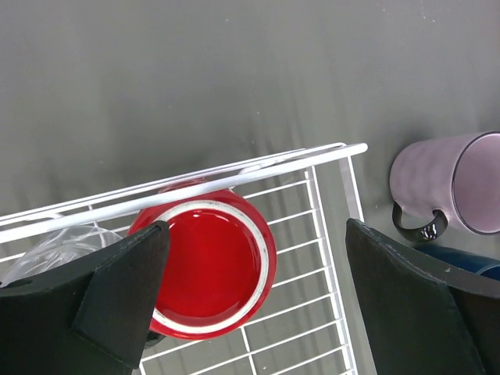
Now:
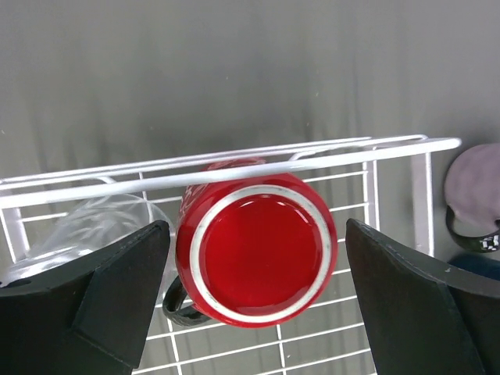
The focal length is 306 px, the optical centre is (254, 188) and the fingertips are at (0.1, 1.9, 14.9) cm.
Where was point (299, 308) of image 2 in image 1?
[245, 315]
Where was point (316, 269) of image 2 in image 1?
[257, 273]
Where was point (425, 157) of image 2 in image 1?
[348, 160]
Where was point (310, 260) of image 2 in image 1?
[249, 266]
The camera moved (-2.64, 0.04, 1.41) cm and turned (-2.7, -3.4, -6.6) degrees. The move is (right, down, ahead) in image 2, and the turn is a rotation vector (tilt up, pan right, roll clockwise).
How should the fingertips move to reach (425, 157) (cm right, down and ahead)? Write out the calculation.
In image 1: (348, 160)
Lens distortion: small
With the camera's turn undone = (348, 160) rotated by (2.7, 3.4, 6.6) degrees = (372, 157)
Disparity in x = 372 - 425 = -53 px
Pixels from centre = 372 - 254 = 118 px
Depth = (focal length * move right - pixels from centre * move ahead) / disparity = (306 * (-2.64) - 118 * 1.41) / (-53) = (-807.84 - 166.38) / (-53) = -974.22 / (-53) = 18.4 cm
Right of the camera = (x - centre x) * depth / focal length = (425 - 254) * 18.4 / 306 = 10.3 cm
Down from the camera = (y - centre y) * depth / focal length = (157 - 188) * 18.4 / 306 = -1.9 cm
Offset = (right, down, depth) - fingertips = (10.3, -1.9, 18.4) - (0.1, 1.9, 14.9) = (10.2, -3.8, 3.5) cm
Would the fingertips close on that exact spot? no
